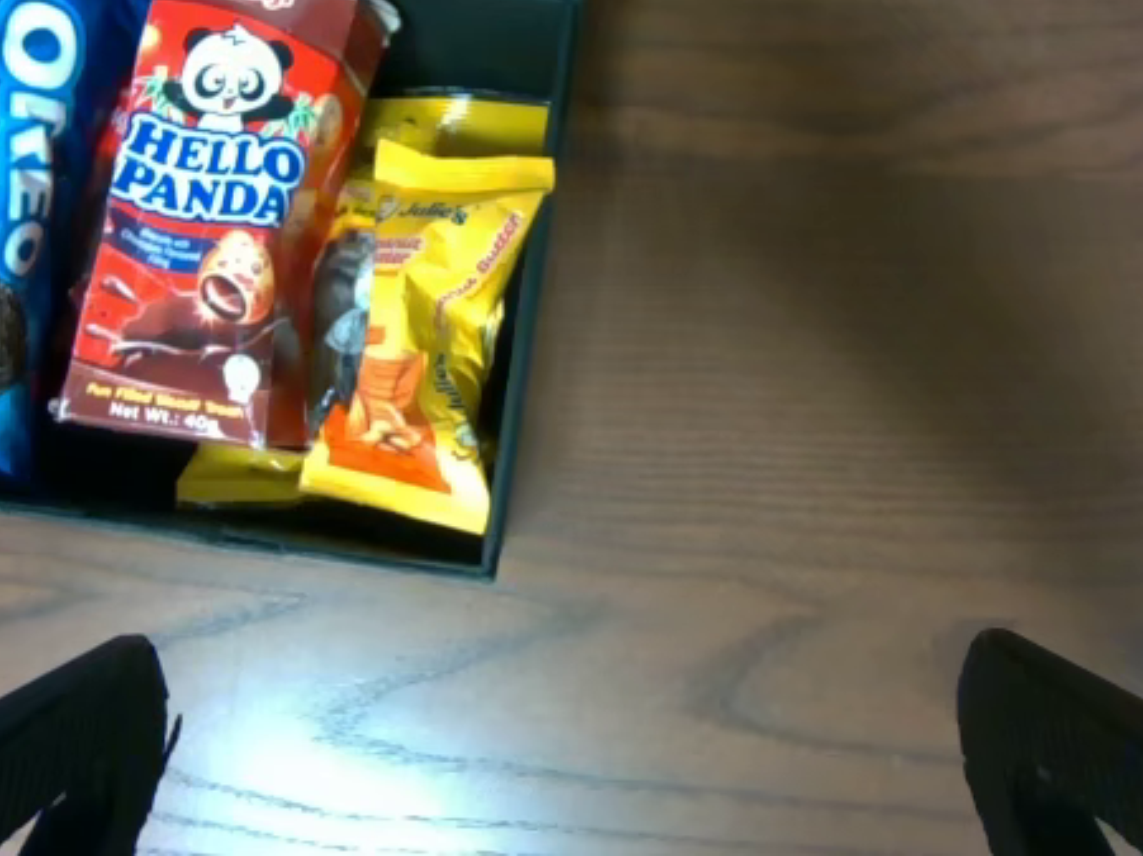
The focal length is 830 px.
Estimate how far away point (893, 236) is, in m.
0.335
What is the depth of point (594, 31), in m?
0.338
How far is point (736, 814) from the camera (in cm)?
31.1
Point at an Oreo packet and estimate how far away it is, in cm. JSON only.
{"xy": [59, 6], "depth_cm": 25.2}
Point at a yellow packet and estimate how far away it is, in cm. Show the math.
Location: (391, 462)
Endpoints: (392, 511), (461, 160)
Span in pixels = sqrt((461 - 392)**2 + (511 - 160)**2) = 358 px
Actual span ~ 10.6 cm
Distance = focal length * actual span / span in pixels = 830 * 10.6 / 358 = 24.6 cm
